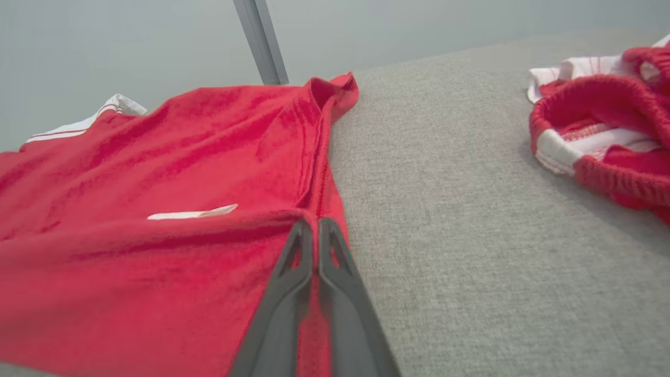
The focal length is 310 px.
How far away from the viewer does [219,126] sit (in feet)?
0.778

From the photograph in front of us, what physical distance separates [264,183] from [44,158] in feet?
0.780

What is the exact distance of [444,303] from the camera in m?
0.120

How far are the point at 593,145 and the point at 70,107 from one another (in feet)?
3.079

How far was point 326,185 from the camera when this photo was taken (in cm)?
16.9

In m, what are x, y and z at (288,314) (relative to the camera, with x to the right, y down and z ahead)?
(-0.011, 0.028, 0.068)

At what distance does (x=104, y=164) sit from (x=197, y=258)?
0.477ft

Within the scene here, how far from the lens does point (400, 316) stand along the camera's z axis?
11.8cm

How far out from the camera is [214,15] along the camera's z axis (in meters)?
0.563

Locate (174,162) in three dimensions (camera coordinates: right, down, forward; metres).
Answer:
(-0.111, -0.018, 0.206)

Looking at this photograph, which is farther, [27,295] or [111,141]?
[111,141]

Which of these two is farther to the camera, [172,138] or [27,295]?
[172,138]

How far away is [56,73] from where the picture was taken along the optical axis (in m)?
0.630

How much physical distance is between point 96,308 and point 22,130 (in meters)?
0.950

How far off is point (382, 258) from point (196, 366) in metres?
0.085

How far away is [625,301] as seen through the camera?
0.112m

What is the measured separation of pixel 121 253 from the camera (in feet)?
0.468

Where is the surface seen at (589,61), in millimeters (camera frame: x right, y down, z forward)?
(139, -69, 179)

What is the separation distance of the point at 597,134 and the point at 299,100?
0.529 feet

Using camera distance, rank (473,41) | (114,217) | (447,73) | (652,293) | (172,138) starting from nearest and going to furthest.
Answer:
(652,293) < (114,217) < (172,138) < (447,73) < (473,41)

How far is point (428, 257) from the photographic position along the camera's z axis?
0.135 metres

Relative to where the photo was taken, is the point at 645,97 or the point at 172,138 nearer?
the point at 645,97

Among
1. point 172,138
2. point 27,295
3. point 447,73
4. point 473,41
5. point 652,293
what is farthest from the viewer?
point 473,41
